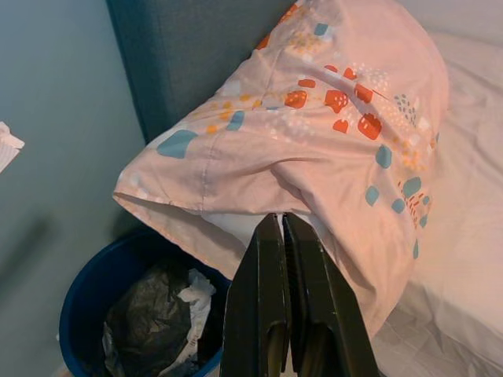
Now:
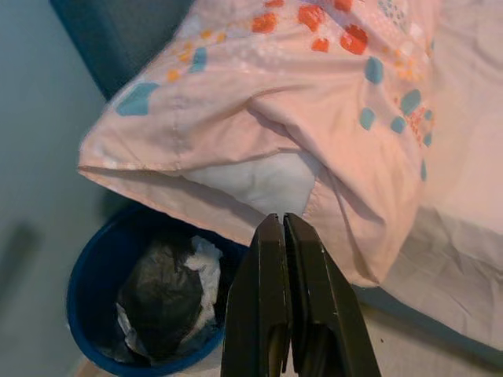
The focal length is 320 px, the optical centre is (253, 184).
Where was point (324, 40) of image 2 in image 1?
[345, 122]
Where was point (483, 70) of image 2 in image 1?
[480, 165]
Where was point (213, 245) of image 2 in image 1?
[208, 281]
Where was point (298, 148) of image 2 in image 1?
[308, 212]
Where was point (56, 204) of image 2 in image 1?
[75, 217]
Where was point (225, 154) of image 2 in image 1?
[244, 204]
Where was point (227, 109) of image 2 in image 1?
[253, 167]
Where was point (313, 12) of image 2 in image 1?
[338, 97]
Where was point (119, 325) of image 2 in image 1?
[102, 345]
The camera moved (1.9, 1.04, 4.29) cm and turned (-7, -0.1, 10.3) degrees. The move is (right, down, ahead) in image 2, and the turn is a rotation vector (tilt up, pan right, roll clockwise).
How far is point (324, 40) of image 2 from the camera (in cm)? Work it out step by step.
In image 1: (345, 122)
Lens distortion: small
Corrected for the turn = (345, 122) rotated by (7, 0.1, -10.3) degrees = (332, 64)
Parallax in y = 64 - 40 = 24 px
Pixels from centre = 64 - 184 = -120 px
Depth = (focal length · move down - pixels from centre · move ahead) / parallax = (320 · 1.04 - (-120) · 4.29) / 24 = (332.8 - (-514.8)) / 24 = 847.6 / 24 = 35.3 cm
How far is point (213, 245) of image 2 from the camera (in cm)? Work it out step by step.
In image 1: (208, 281)
Lens distortion: small
Corrected for the turn = (208, 281) rotated by (7, 0.1, -10.3) degrees = (224, 246)
Parallax in x = 224 - 213 = 11 px
Pixels from centre = 224 - 253 = -29 px
Depth = (focal length · move right - pixels from centre · move ahead) / parallax = (320 · 1.9 - (-29) · 4.29) / 11 = (608 - (-124.41)) / 11 = 732.41 / 11 = 66.6 cm
